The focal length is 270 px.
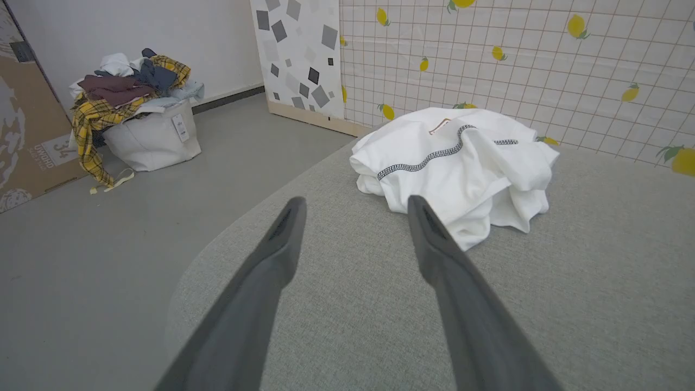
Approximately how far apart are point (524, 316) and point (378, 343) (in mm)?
113

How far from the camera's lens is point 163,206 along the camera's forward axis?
1012 millimetres

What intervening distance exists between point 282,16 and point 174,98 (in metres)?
0.607

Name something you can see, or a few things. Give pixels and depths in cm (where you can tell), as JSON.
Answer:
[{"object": "cardboard box", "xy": [27, 135]}, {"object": "garment", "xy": [461, 162], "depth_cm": 26.9}]

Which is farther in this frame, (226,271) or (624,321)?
(226,271)

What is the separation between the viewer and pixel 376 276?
0.240m

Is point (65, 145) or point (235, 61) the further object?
point (235, 61)

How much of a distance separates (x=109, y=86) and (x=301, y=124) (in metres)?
0.843

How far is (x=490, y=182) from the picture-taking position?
0.250 meters

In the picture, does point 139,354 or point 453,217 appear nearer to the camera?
point 453,217

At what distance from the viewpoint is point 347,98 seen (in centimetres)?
123.1

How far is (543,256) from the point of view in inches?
9.36

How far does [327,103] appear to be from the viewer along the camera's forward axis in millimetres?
1323

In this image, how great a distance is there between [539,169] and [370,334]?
0.211 m

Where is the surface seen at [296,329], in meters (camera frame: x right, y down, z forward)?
(-0.039, 0.113, 0.207)

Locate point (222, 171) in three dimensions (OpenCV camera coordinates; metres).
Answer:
(-0.548, -0.061, 1.181)

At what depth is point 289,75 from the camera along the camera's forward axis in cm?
137.2

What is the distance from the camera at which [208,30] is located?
153.9cm
